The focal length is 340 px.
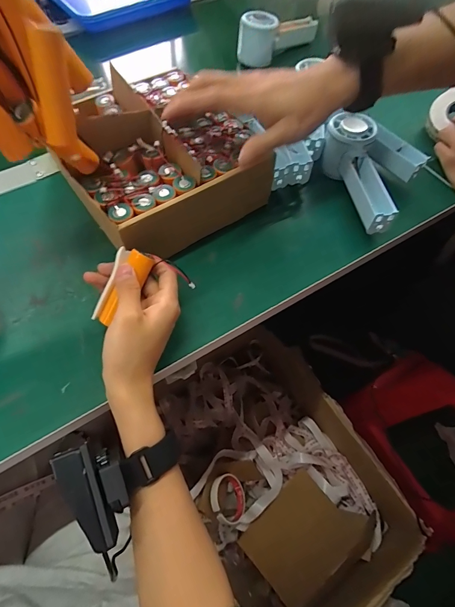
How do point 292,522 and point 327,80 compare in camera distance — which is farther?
point 292,522

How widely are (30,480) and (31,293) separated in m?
0.28

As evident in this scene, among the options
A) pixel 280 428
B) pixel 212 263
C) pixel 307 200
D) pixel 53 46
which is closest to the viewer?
pixel 53 46

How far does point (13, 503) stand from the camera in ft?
1.46

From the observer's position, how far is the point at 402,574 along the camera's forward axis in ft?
1.82

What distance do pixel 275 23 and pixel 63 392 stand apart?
0.61 m

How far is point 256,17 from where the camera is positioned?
534mm

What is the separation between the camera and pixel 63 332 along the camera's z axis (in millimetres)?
339

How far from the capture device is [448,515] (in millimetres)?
689

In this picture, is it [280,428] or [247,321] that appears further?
[280,428]

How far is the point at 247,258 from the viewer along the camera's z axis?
37.8 cm

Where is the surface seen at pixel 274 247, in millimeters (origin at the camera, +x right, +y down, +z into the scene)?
(53, -63, 387)

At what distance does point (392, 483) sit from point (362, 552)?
16.5 cm

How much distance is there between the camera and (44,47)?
0.23 metres

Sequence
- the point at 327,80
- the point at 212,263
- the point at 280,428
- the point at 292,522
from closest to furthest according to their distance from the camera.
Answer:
the point at 327,80
the point at 212,263
the point at 292,522
the point at 280,428

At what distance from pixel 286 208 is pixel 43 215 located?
289 millimetres

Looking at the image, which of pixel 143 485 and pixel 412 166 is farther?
pixel 412 166

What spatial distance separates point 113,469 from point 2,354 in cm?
16.7

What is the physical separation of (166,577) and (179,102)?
382 millimetres

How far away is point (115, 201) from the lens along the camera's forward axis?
0.32m

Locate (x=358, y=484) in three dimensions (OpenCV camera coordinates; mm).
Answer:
(285, 393, 748)

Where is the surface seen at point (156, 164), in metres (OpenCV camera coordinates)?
(-0.071, -0.139, 0.343)

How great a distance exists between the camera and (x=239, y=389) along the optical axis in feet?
2.63
